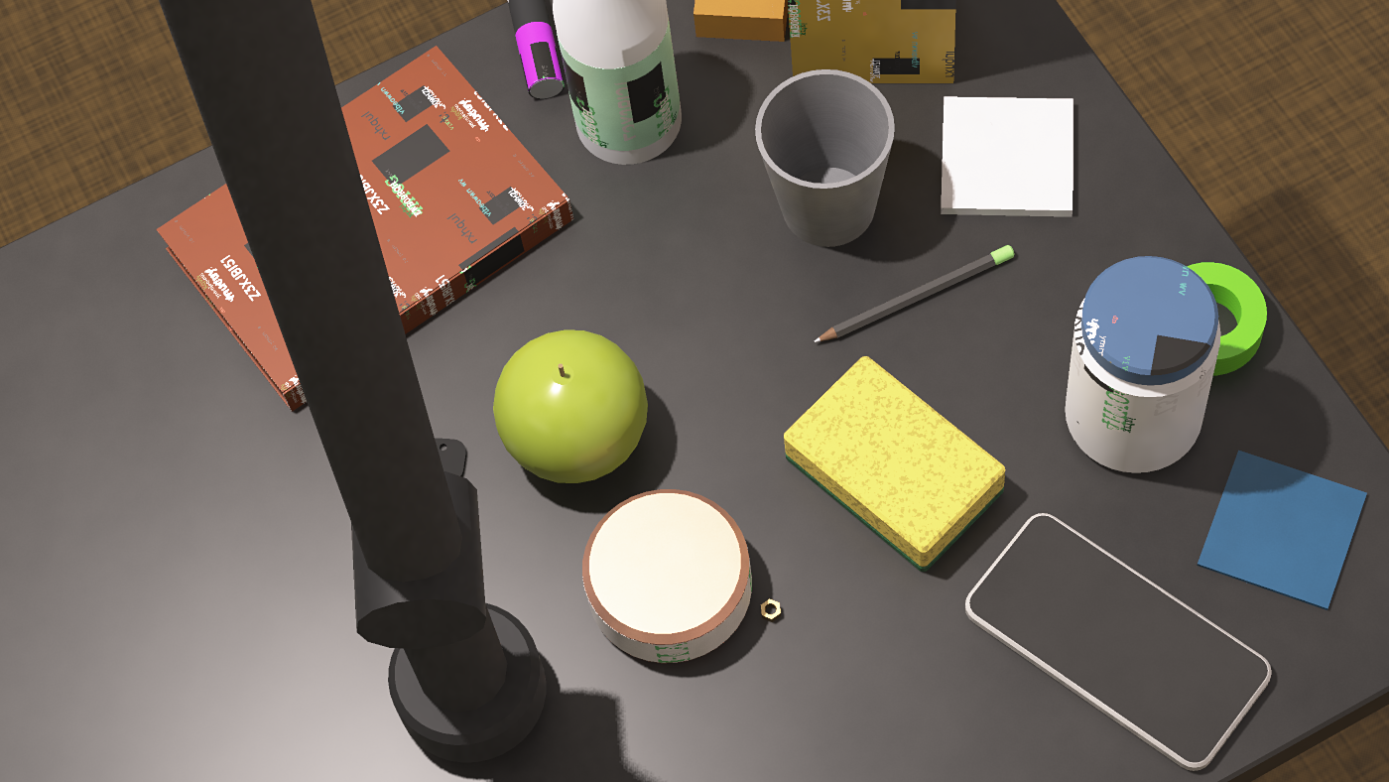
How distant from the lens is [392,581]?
120.5 centimetres

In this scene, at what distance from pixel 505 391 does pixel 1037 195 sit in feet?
1.041

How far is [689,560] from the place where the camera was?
1.383 metres

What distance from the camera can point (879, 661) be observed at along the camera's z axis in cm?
138.9

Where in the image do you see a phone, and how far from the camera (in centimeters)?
[1118, 641], 137.6 centimeters

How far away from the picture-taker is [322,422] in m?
1.070

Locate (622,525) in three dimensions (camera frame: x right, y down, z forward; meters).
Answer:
(-0.037, 0.068, 1.394)

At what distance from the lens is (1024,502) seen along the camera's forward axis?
142.2 centimetres

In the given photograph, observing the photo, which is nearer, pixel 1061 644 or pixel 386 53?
pixel 1061 644

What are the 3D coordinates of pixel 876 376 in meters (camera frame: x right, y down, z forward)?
(0.095, -0.008, 1.428)

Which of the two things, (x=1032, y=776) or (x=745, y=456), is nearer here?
(x=1032, y=776)

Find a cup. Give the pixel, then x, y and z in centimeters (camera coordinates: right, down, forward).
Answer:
[825,148], at (7.2, -13.3, 150.1)

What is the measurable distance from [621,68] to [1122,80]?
1164mm

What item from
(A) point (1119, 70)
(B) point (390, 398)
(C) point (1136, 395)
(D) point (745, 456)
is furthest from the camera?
(A) point (1119, 70)

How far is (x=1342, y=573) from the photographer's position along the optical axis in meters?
1.393

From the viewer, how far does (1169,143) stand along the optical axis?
2485 mm

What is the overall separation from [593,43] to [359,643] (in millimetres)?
334

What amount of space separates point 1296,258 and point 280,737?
51.36 inches

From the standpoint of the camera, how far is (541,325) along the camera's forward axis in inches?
58.57
